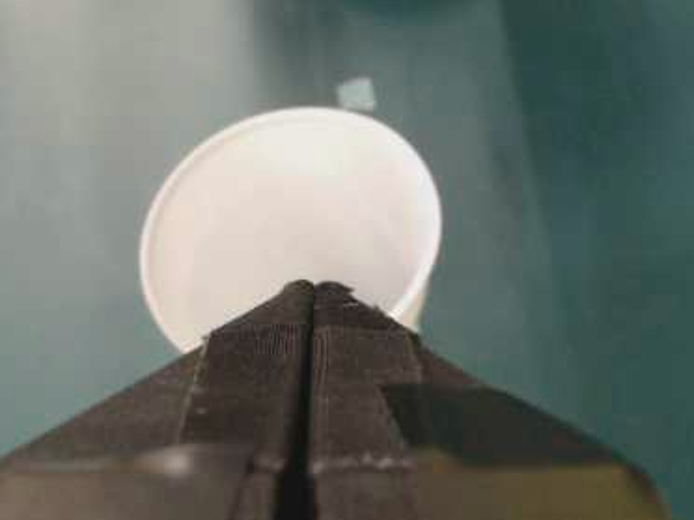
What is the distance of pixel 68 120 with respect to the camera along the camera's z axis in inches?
16.78

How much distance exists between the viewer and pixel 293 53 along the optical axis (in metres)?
0.43

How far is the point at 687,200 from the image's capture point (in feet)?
1.21

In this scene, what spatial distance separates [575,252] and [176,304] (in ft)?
0.43

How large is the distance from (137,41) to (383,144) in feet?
0.54

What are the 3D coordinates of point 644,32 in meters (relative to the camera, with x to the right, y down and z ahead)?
(0.103, -0.079, 0.407)

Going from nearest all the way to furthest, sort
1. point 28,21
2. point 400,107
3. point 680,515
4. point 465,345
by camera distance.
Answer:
point 680,515
point 465,345
point 400,107
point 28,21

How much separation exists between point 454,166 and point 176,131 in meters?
0.10

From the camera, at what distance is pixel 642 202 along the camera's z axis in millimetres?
372

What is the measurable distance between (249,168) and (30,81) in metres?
0.15

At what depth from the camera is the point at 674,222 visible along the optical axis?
1.202ft

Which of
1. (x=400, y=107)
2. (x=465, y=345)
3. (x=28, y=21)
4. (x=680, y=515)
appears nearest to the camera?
(x=680, y=515)

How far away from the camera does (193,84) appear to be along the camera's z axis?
0.43 m

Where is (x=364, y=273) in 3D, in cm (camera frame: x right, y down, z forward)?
(0.5, 0.4, 34.9)

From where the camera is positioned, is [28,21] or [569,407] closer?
[569,407]

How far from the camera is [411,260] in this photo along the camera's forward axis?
319mm

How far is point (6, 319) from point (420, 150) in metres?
0.15

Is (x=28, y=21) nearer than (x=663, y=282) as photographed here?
No

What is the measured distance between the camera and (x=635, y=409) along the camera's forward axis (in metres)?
0.34

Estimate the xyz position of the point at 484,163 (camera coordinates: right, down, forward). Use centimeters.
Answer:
(4.5, -3.2, 38.9)

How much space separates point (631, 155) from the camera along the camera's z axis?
1.252ft

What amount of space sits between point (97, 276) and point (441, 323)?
116mm

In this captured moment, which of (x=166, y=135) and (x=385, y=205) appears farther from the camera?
(x=166, y=135)
